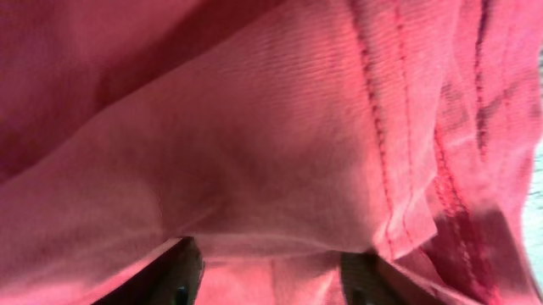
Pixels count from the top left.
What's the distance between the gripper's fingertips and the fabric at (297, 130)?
Approximately 48 mm
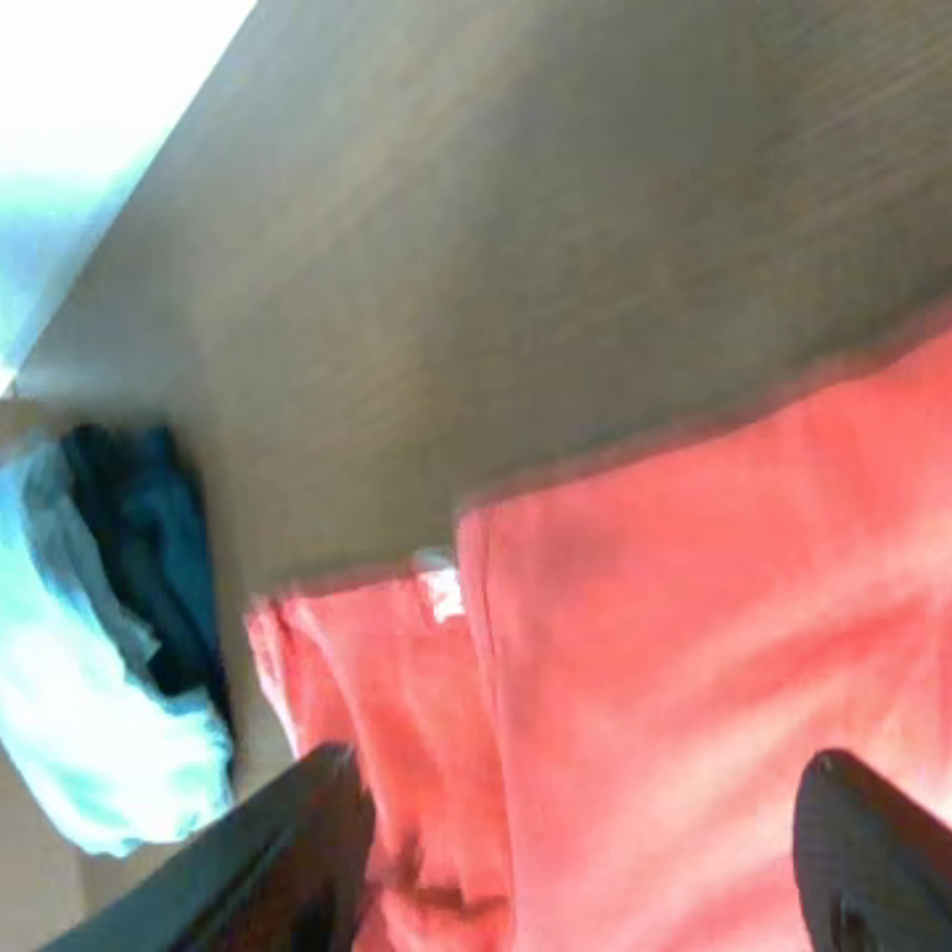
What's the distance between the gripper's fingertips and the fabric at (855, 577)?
Approximately 145 mm
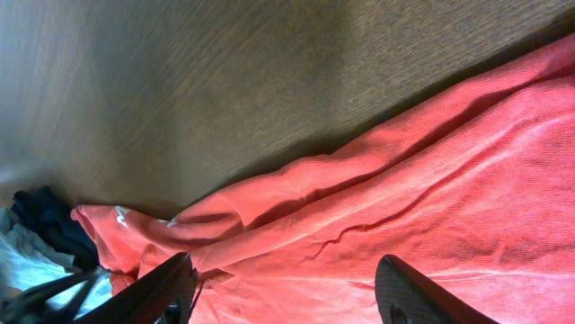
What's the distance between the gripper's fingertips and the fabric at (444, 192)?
Approximately 103 mm
